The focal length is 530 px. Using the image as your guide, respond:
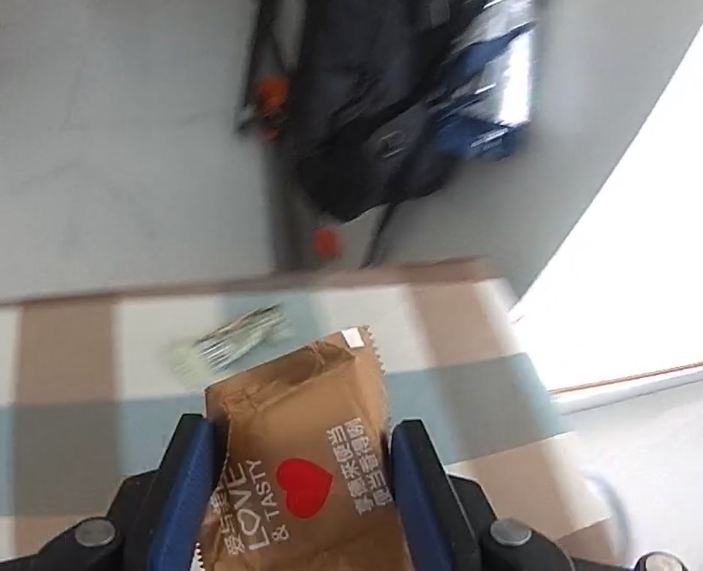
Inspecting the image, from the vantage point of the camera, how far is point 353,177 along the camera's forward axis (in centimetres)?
52.7

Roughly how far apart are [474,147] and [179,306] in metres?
0.296

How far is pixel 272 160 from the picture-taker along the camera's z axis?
42.19 inches

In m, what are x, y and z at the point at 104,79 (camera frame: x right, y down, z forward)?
(-0.611, -0.530, 1.157)

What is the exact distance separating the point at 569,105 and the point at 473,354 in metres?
0.231

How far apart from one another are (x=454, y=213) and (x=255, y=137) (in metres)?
0.675

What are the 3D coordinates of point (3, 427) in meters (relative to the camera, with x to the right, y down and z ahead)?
(-0.177, 0.072, 0.222)

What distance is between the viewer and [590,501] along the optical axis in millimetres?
285

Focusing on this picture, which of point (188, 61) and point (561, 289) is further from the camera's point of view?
point (188, 61)

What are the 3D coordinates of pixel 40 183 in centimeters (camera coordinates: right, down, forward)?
(-60.1, -20.6, 89.0)

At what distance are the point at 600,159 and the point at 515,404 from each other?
20.3 centimetres

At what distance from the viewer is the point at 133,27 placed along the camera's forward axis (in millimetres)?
1368

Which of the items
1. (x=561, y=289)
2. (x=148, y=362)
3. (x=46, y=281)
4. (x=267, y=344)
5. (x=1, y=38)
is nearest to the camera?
(x=148, y=362)

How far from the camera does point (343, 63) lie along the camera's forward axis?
45.3 centimetres

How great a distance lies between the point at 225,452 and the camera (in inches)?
4.55

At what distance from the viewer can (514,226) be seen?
1.581ft

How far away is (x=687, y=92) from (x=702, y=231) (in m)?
0.223

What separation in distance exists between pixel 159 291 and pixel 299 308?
0.281 feet

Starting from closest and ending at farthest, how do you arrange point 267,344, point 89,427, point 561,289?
1. point 89,427
2. point 267,344
3. point 561,289

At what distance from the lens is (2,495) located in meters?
0.201

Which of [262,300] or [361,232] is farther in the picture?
[361,232]

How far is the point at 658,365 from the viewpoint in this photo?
79.7 centimetres

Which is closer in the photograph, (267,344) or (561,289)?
(267,344)
